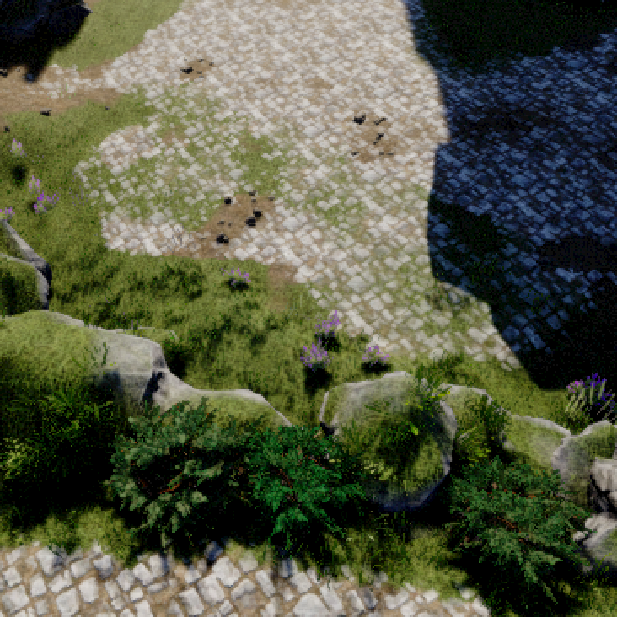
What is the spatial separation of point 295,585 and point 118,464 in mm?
3324

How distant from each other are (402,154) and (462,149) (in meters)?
1.67

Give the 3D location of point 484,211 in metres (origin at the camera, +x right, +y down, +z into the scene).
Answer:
(4.44, -2.43, 15.10)

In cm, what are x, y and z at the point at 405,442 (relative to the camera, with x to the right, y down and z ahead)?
(151, 219, 881)

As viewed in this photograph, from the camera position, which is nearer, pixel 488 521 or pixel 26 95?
pixel 488 521

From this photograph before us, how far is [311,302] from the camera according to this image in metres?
13.5

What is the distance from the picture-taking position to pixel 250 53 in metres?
20.4

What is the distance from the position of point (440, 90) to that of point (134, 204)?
33.7ft

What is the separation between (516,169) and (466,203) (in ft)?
6.32

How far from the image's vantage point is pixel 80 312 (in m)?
13.6

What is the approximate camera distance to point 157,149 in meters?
17.5

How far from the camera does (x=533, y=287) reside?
13.6 meters

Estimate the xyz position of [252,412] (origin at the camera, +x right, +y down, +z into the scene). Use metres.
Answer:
(-1.02, 1.84, 9.31)

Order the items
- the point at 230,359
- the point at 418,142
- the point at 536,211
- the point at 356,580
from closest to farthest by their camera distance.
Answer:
the point at 356,580 → the point at 230,359 → the point at 536,211 → the point at 418,142

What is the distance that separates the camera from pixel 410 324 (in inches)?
513

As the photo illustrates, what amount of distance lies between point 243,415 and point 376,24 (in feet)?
56.4

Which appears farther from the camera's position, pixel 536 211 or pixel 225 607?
pixel 536 211

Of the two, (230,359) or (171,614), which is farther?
(230,359)

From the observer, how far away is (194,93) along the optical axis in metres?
19.2

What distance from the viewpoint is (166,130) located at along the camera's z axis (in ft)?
59.1

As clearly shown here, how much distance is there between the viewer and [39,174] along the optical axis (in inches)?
667

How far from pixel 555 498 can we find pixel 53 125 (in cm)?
1801

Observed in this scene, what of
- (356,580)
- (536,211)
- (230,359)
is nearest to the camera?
(356,580)
